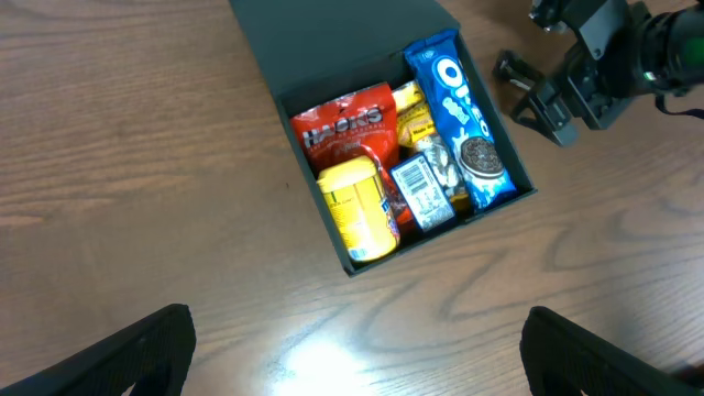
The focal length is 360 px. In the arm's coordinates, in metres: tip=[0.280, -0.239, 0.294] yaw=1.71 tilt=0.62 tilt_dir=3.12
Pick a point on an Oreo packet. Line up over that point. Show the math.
Oreo packet: at (431, 53)
Spot straight below the gripper: (322, 270)
Gap right in the picture ≈ 0.096 m
Gap up in the picture ≈ 0.207 m
Picture right, in the arm's axes = (cos(yaw), sin(yaw)) = (cos(1.71), sin(1.71)) = (-0.139, 0.990)
Picture up, in the arm's axes = (-sin(yaw), cos(yaw)) = (-0.990, -0.139)
Move = gap right × picture right + gap up × picture up = 0.096 × (-0.139, 0.990) + 0.207 × (-0.990, -0.139) = (-0.218, 0.066) m
New position = tip + move = (0.280, -0.239) + (-0.218, 0.066) = (0.062, -0.173) m
Length of the move = √((-0.218)² + 0.066²) = 0.228 m
Lined up before the move (within 0.02 m)? 0.228 ≥ 0.02, so no
